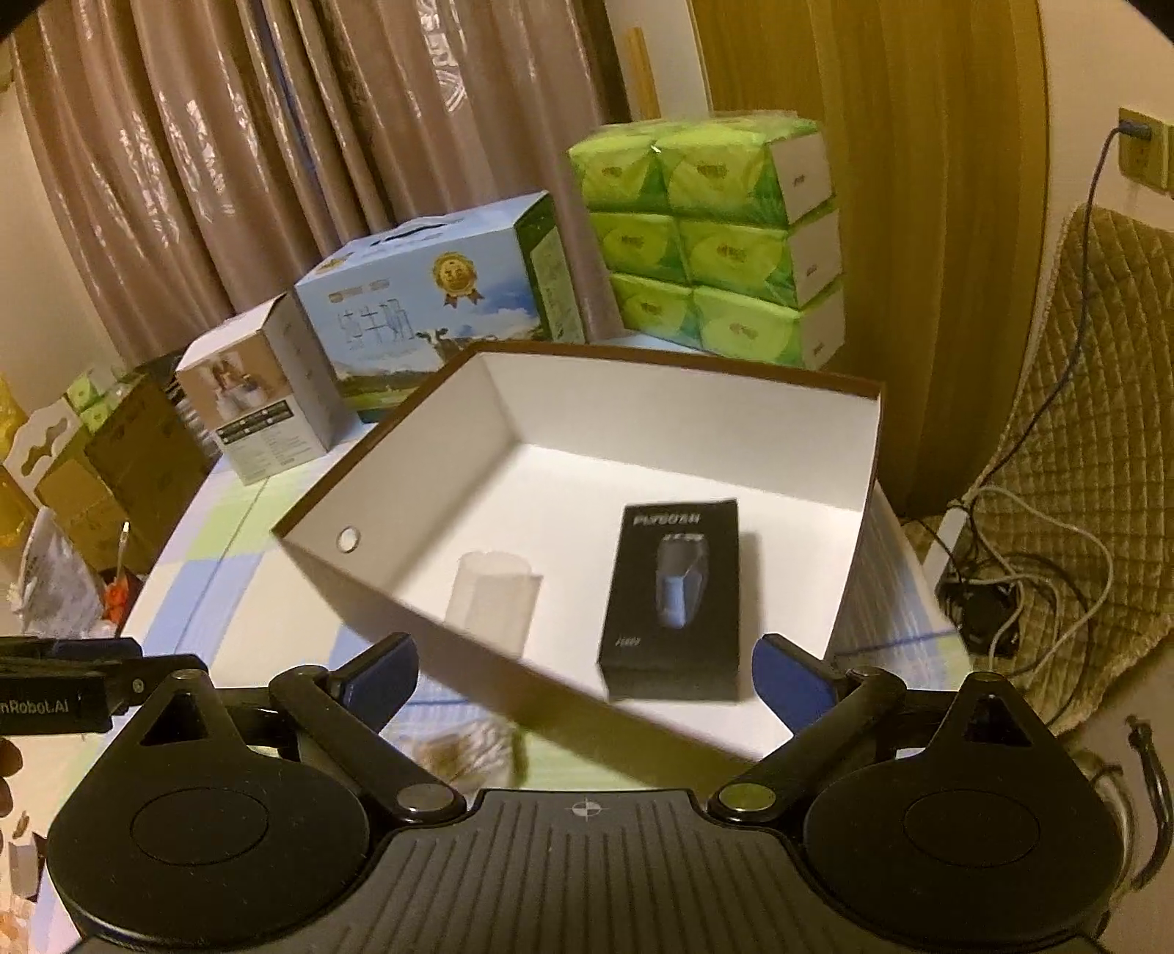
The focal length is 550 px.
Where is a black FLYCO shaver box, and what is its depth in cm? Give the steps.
Pixel: (670, 624)
Edge pixels: (609, 600), (738, 600)
Apparent size = 738 - 609 = 129 px
Actual size ≈ 7.6 cm
Distance from the camera = focal length · actual size / apparent size = 550 · 7.6 / 129 = 32.4 cm
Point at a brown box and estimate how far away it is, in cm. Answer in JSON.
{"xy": [140, 472], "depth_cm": 100.1}
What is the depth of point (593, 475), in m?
0.48
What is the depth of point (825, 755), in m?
0.07
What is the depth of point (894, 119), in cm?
44.0
